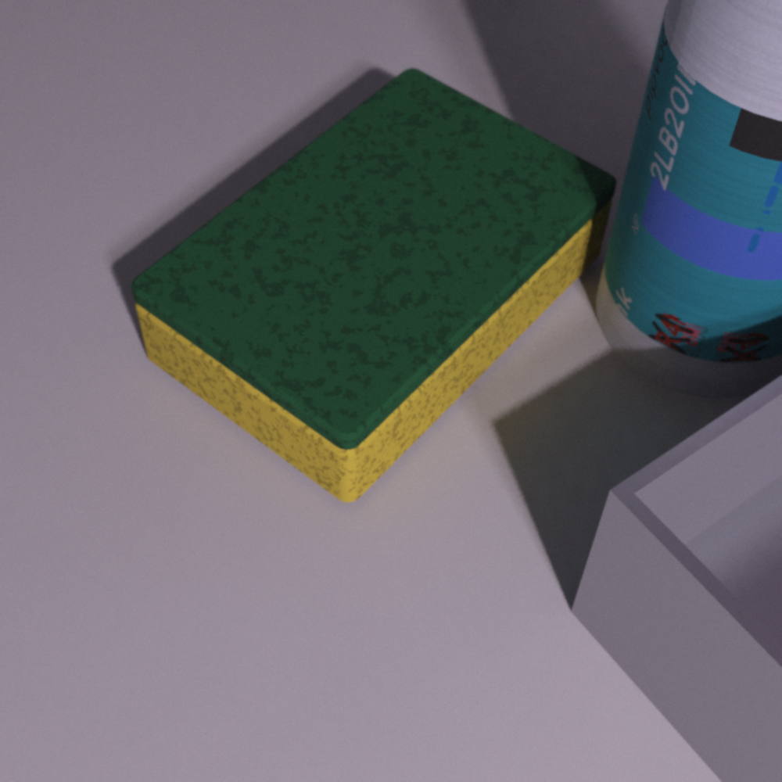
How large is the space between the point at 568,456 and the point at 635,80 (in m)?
0.148

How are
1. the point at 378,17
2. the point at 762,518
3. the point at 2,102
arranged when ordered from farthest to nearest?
the point at 378,17 > the point at 2,102 > the point at 762,518

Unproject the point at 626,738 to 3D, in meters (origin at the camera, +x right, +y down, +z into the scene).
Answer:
(0.050, 0.074, 0.253)

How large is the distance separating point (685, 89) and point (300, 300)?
0.327 feet

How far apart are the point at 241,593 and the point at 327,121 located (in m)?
0.161

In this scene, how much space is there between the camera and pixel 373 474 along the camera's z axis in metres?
0.283

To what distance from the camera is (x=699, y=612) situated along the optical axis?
0.222 m

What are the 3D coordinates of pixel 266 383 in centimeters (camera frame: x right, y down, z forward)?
(-2.8, -0.2, 27.0)

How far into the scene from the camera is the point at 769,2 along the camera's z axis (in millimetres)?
221

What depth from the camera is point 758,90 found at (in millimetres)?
231

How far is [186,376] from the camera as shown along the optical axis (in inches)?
11.73

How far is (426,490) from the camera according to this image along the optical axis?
28.8 centimetres

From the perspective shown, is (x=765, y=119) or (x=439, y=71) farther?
(x=439, y=71)

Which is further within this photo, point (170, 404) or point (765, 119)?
point (170, 404)

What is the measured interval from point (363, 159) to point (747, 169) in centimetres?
10.7

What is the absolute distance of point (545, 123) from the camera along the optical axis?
1.206 feet

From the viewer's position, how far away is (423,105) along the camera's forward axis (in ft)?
1.072

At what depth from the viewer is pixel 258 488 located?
0.288 meters

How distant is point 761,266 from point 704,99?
0.044 m

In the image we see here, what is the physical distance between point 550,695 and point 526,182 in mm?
131

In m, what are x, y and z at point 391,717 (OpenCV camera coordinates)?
(0.000, 0.070, 0.255)

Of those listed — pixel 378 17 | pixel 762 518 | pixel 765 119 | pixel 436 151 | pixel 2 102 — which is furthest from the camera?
pixel 378 17
